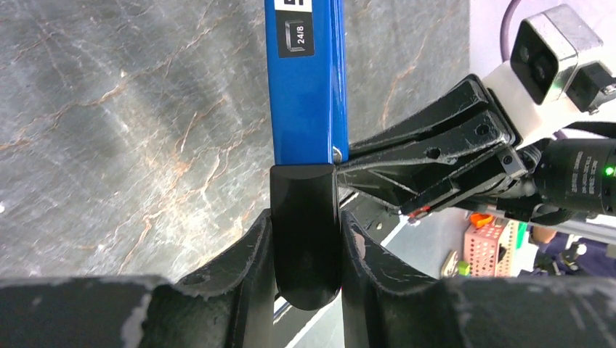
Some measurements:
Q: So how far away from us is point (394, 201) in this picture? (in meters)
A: approximately 0.254 m
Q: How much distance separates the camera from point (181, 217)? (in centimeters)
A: approximately 25.6 cm
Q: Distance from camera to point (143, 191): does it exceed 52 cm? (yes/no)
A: no
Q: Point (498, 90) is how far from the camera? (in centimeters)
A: approximately 21.7 cm
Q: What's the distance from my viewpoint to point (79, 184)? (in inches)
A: approximately 7.9 in
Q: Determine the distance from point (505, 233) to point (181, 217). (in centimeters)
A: approximately 89.6 cm
